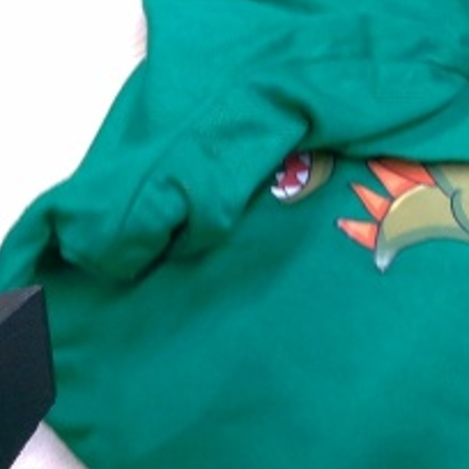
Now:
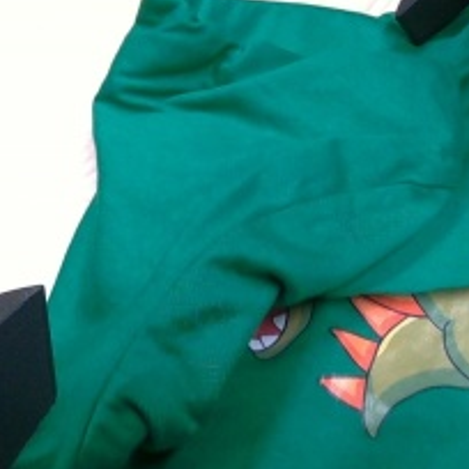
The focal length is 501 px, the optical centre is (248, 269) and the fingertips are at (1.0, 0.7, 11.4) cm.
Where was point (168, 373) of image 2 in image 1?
[208, 169]
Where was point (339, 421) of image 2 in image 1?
[352, 256]
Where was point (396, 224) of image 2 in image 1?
[415, 97]
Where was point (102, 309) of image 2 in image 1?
[147, 131]
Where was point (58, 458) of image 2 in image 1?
[109, 216]
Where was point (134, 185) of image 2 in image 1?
[182, 35]
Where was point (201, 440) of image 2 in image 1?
[228, 258]
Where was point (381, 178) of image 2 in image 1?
[404, 55]
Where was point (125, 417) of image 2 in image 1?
[169, 194]
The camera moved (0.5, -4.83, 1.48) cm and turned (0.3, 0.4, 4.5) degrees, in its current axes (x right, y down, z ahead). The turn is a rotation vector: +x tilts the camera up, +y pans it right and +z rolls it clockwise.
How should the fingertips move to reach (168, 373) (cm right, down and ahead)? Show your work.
Same point in image 1: (208, 169)
Lens distortion: small
Without the rotation = (208, 169) rotated by (-0.3, -0.4, -4.5) degrees = (197, 175)
Shift in y = 175 − 373 = -198 px
Pixels from centre = 175 − 269 = -94 px
Depth = (focal length × move down − pixels from centre × move ahead) ÷ shift = (501 × (-4.83) − (-94) × 1.48) ÷ (-198) = (-2419.83 − (-139.12)) ÷ (-198) = -2280.71 ÷ (-198) = 11.5 cm
Right of the camera = (x − centre x) × depth ÷ focal length = (168 − 248) × 11.5 ÷ 501 = -1.8 cm
Down from the camera = (y − centre y) × depth ÷ focal length = (373 − 269) × 11.5 ÷ 501 = 2.4 cm
From the fingertips = (right, down, depth) − fingertips = (-1.8, 2.4, 11.5) − (1.0, 0.7, 11.4) = (-2.8, 1.7, 0.1) cm
Would the fingertips close on that exact spot? maybe
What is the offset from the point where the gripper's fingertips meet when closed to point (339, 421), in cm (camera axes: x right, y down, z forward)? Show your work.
Same point in image 1: (352, 256)
Lens distortion: small
Without the rotation = (352, 256) rotated by (-0.3, -0.4, -4.5) degrees = (347, 251)
Shift in y = 251 − 421 = -170 px
Pixels from centre = 251 − 269 = -18 px
Depth = (focal length × move down − pixels from centre × move ahead) ÷ shift = (501 × (-4.83) − (-18) × 1.48) ÷ (-170) = (-2419.83 − (-26.64)) ÷ (-170) = -2393.19 ÷ (-170) = 14.1 cm
Right of the camera = (x − centre x) × depth ÷ focal length = (339 − 248) × 14.1 ÷ 501 = 2.6 cm
Down from the camera = (y − centre y) × depth ÷ focal length = (421 − 269) × 14.1 ÷ 501 = 4.3 cm
From the fingertips = (right, down, depth) − fingertips = (2.6, 4.3, 14.1) − (1.0, 0.7, 11.4) = (1.6, 3.6, 2.7) cm
Would the fingertips close on that exact spot? no
